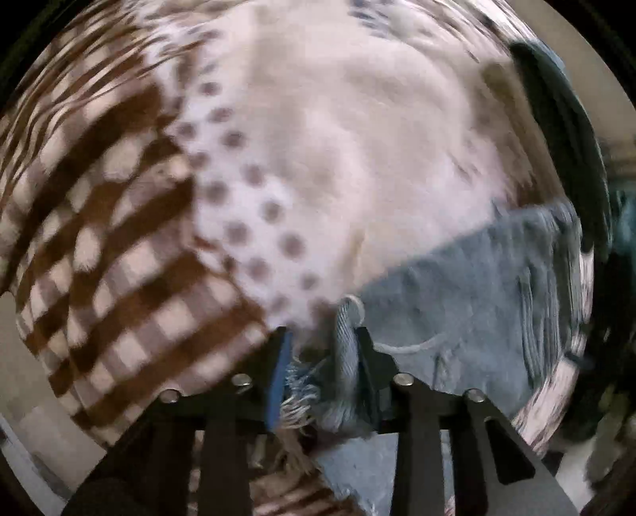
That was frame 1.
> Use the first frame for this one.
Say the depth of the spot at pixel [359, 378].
Approximately 3.6 in.
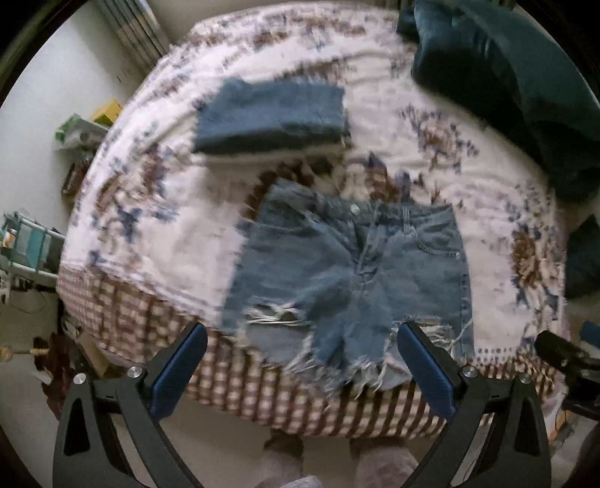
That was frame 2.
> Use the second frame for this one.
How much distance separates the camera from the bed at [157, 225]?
Approximately 21.3 in.
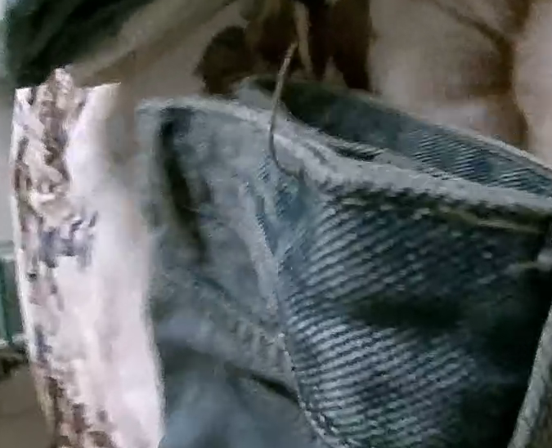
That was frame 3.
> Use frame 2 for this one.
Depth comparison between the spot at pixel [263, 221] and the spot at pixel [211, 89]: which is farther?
The spot at pixel [211, 89].
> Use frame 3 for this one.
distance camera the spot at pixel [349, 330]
Approximately 2.5 in.
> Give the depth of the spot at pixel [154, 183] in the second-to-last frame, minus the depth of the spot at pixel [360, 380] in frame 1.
19.3 in.
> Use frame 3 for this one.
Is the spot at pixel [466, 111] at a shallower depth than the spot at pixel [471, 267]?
No.
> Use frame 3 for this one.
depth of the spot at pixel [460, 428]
Approximately 2.4 in.
